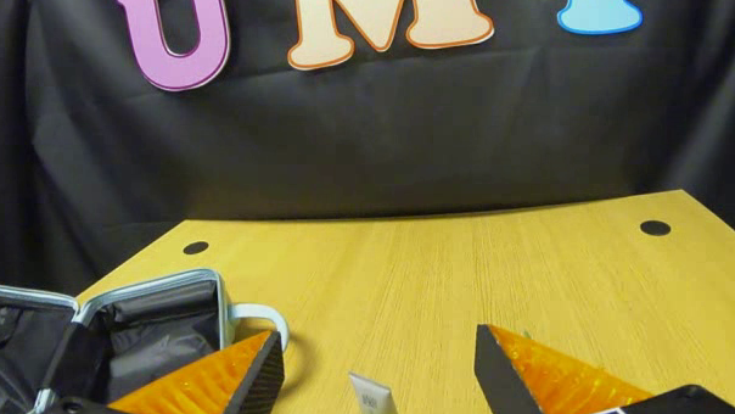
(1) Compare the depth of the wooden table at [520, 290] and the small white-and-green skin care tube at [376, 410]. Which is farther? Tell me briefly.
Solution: The wooden table.
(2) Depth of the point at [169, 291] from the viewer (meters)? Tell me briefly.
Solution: I'd say 0.519 m.
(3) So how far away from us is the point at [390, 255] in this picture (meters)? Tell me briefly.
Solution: Depth: 0.662 m.
